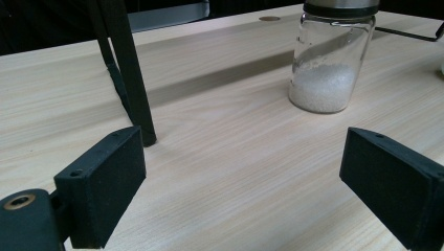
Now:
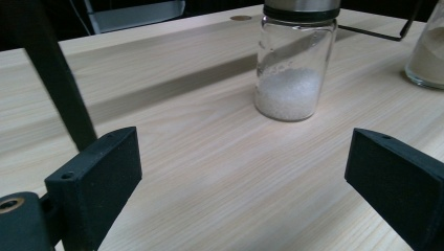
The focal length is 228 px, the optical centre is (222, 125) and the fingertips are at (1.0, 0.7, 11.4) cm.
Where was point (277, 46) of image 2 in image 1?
[314, 42]
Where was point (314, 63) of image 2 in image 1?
[350, 59]
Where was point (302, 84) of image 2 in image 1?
[336, 77]
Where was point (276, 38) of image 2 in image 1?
[315, 34]
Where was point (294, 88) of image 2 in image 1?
[329, 81]
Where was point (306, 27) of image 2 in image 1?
[345, 23]
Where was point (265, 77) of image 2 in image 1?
[300, 72]
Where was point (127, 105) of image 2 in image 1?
[169, 94]
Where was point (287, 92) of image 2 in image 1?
[322, 85]
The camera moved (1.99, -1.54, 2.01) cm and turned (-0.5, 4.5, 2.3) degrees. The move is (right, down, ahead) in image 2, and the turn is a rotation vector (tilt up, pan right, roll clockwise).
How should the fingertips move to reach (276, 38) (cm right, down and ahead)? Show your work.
In image 1: (315, 34)
Lens distortion: small
Without the rotation = (315, 34) rotated by (0.5, -4.5, -2.3) degrees = (291, 31)
Disparity in x = 291 − 276 = 15 px
Pixels from centre = 291 − 222 = 69 px
Depth = (focal length × move right − pixels from centre × move ahead) ÷ disparity = (228 × 1.99 − 69 × 2.01) ÷ 15 = (453.72 − 138.69) ÷ 15 = 315.03 ÷ 15 = 21.0 cm
Right of the camera ≈ 5.1 cm
Down from the camera ≈ -8.1 cm
Offset = (right, down, depth) − fingertips = (5.1, -8.1, 21.0) − (1.0, 0.7, 11.4) = (4.1, -8.8, 9.6) cm
Between the fingers? no
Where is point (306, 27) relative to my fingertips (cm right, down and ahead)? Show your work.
In image 1: (345, 23)
Lens distortion: small, but the parallax is too slight for a reliable depth
Depth ≈ 19.2 cm
Right of the camera = (x − centre x) × depth ÷ focal length = (306 − 222) × 19.2 ÷ 228 = 7.1 cm
Down from the camera = (y − centre y) × depth ÷ focal length = (27 − 125) × 19.2 ÷ 228 = -8.3 cm
Offset = (right, down, depth) − fingertips = (7.1, -8.3, 19.2) − (1.0, 0.7, 11.4) = (6.1, -9.0, 7.8) cm
Between the fingers? no
